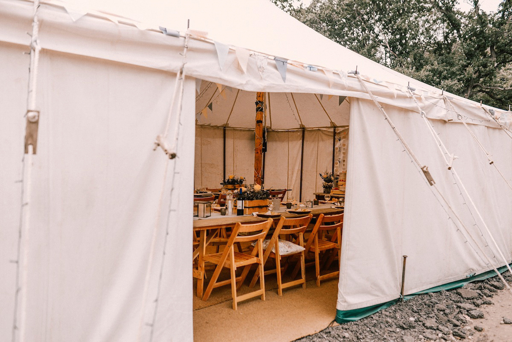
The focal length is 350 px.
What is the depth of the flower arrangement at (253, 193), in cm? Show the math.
Edges: (238, 194), (270, 194)
Physical span: about 38.3 cm
Span in the image = 270 - 238 = 32 px
Distance = focal length * physical span / span in the image = 350 * 38.3 / 32 = 418.9 cm
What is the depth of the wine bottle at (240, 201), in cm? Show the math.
Edges: (240, 187), (240, 215)
Physical span: about 31.9 cm
Span in the image = 215 - 187 = 28 px
Distance = focal length * physical span / span in the image = 350 * 31.9 / 28 = 398.8 cm
